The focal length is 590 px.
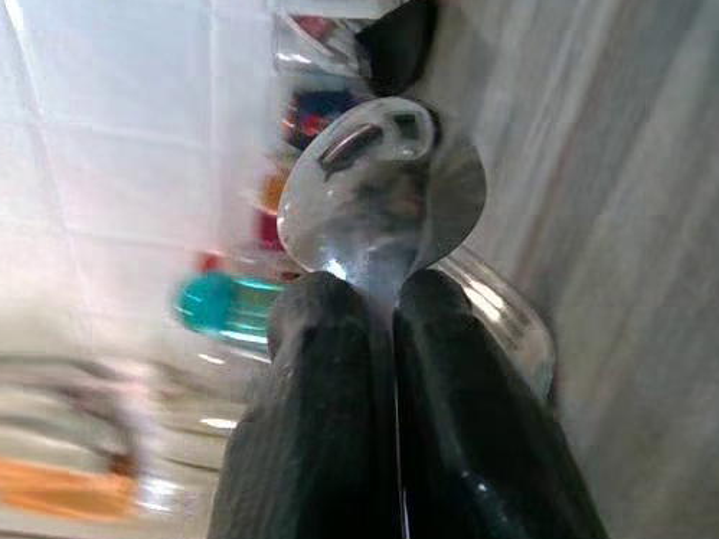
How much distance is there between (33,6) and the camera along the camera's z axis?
62.5 centimetres

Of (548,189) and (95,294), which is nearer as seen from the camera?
(548,189)

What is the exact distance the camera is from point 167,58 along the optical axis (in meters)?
0.656

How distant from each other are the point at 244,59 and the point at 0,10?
259mm

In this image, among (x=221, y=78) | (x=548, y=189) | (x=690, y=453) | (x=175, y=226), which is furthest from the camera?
(x=175, y=226)

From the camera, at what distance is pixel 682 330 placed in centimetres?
11.0

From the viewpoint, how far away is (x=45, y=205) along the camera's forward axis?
77.4 centimetres

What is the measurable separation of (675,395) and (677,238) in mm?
31

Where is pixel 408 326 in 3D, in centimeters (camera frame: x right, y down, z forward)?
(0.6, 0.7, 7.7)

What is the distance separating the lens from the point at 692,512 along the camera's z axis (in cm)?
9.8

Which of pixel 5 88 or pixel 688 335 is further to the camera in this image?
pixel 5 88

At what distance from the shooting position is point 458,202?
0.369ft

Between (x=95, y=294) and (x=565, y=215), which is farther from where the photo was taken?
(x=95, y=294)

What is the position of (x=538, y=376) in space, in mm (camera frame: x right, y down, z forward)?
(54, 32, 174)

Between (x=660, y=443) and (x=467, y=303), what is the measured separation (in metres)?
0.055

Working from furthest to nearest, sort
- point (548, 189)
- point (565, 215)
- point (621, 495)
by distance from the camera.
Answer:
point (548, 189)
point (565, 215)
point (621, 495)

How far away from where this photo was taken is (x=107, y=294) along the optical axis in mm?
858

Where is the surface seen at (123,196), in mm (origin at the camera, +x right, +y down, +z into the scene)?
(-309, -96, 767)

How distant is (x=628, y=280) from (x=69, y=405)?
970 mm

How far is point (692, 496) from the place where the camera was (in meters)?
0.099

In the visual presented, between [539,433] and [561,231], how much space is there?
0.438 feet

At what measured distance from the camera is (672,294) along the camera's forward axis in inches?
4.52

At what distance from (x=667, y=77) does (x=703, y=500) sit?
0.090 meters
